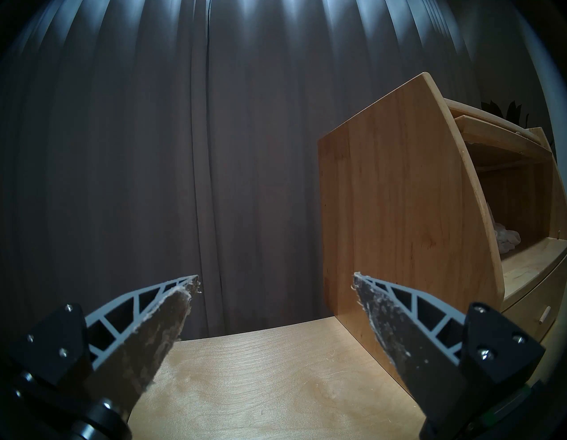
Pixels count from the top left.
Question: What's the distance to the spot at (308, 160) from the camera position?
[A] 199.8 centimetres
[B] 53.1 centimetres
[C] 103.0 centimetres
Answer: [C]

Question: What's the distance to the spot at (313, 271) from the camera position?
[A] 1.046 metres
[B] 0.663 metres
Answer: [A]

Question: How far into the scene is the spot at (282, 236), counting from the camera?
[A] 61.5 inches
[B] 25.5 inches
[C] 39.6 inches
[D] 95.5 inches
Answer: [C]

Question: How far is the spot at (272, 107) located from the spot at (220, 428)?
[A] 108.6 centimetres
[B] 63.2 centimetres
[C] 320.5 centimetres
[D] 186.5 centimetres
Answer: [A]

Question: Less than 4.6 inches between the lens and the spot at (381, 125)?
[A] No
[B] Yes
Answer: [A]

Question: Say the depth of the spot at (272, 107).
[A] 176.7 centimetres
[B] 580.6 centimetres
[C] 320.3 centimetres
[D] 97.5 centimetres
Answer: [D]

